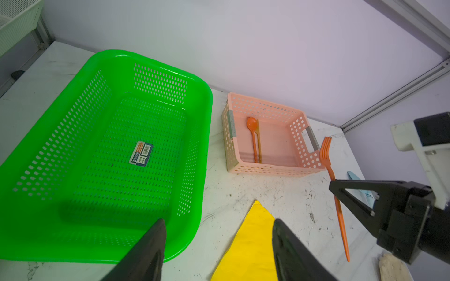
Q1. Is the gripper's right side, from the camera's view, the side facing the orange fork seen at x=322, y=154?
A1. yes

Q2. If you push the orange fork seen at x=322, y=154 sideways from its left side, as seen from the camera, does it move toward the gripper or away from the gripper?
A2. away from the gripper

